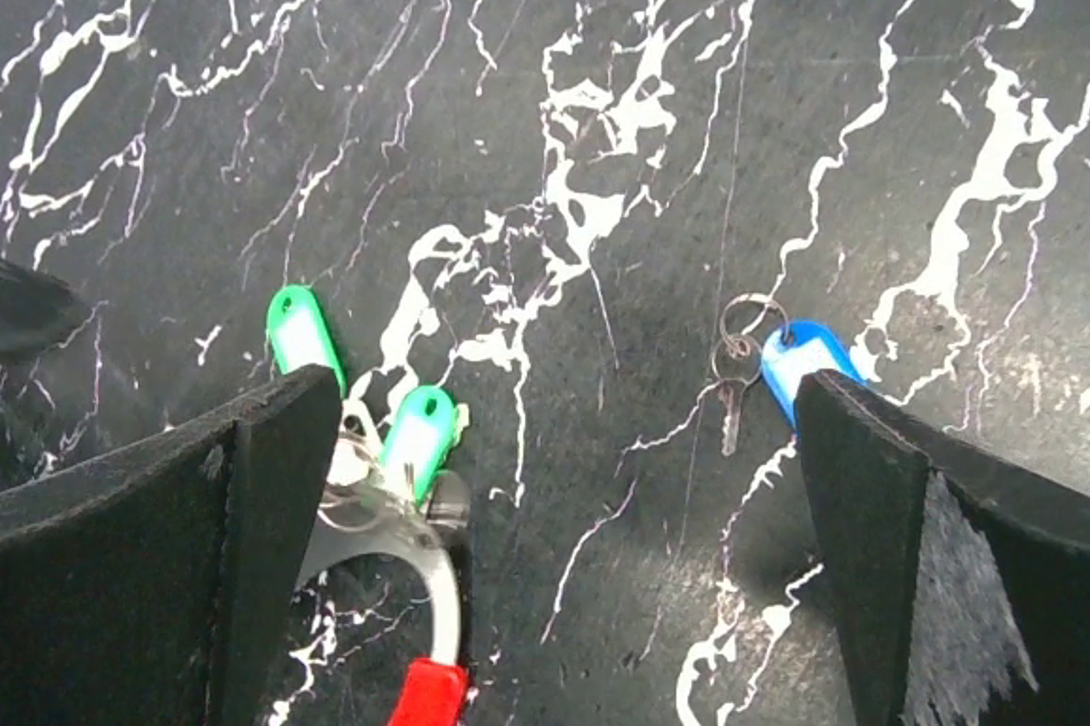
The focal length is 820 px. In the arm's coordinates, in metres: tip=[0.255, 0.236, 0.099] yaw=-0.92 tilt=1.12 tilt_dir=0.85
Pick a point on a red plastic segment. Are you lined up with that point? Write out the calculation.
Red plastic segment: pixel (435, 685)
Spot straight below the gripper: (690, 409)
Gap right in the image: about -0.075 m
Gap up in the image: about -0.076 m
Image right, in the arm's axes = (cos(yaw), sin(yaw)) = (cos(-0.92), sin(-0.92)) = (0.606, -0.796)
Image up, in the arm's axes = (-sin(yaw), cos(yaw)) = (0.796, 0.606)
Move = gap right * image right + gap up * image up = -0.075 * (0.606, -0.796) + (-0.076) * (0.796, 0.606) = (-0.106, 0.014) m
Goal = tip + move = (0.255, 0.236) + (-0.106, 0.014) = (0.149, 0.250) m
Distance to move = sqrt((-0.106)^2 + 0.014^2) = 0.107 m
Lined up (within 0.02 m)? 0.107 >= 0.02, so no
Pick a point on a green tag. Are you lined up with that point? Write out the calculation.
Green tag: pixel (295, 326)
Spot straight below the gripper: (690, 409)
Gap right in the image: about -0.133 m
Gap up in the image: about 0.031 m
Image right, in the arm's axes = (cos(yaw), sin(yaw)) = (cos(-0.92), sin(-0.92)) = (0.606, -0.796)
Image up, in the arm's axes = (-sin(yaw), cos(yaw)) = (0.796, 0.606)
Move = gap right * image right + gap up * image up = -0.133 * (0.606, -0.796) + 0.031 * (0.796, 0.606) = (-0.056, 0.125) m
Goal = tip + move = (0.255, 0.236) + (-0.056, 0.125) = (0.199, 0.361) m
Distance to move = sqrt((-0.056)^2 + 0.125^2) = 0.137 m
Lined up (within 0.02 m)? 0.137 >= 0.02, so no
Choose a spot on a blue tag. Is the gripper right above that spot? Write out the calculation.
Blue tag: pixel (813, 350)
Spot straight below the gripper: (690, 409)
Gap right in the image: about 0.035 m
Gap up in the image: about 0.013 m
Image right, in the arm's axes = (cos(yaw), sin(yaw)) = (cos(-0.92), sin(-0.92)) = (0.606, -0.796)
Image up, in the arm's axes = (-sin(yaw), cos(yaw)) = (0.796, 0.606)
Move = gap right * image right + gap up * image up = 0.035 * (0.606, -0.796) + 0.013 * (0.796, 0.606) = (0.032, -0.020) m
Goal = tip + move = (0.255, 0.236) + (0.032, -0.020) = (0.287, 0.216) m
Distance to move = sqrt(0.032^2 + (-0.020)^2) = 0.038 m
Lined up (within 0.02 m)? 0.038 >= 0.02, so no
